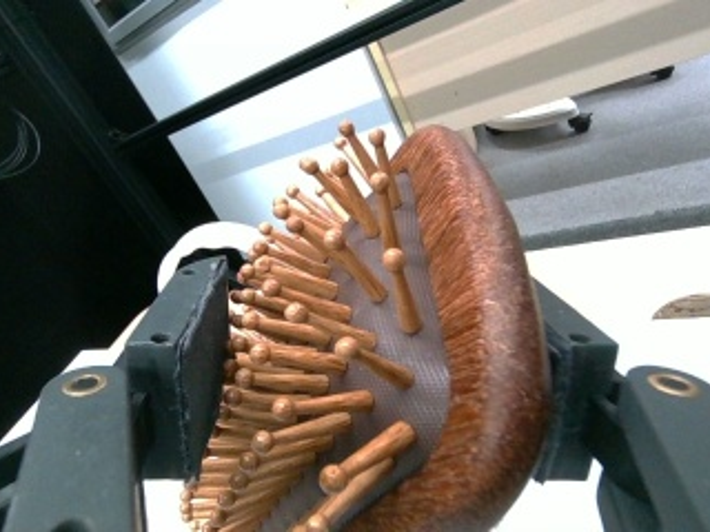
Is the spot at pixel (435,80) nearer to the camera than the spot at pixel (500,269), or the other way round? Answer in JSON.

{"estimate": "spot at pixel (500,269)"}

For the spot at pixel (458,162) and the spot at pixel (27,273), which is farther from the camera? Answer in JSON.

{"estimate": "spot at pixel (27,273)"}

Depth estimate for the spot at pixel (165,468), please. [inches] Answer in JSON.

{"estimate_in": 3.1}

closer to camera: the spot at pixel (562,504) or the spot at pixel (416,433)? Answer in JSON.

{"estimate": "spot at pixel (416,433)"}

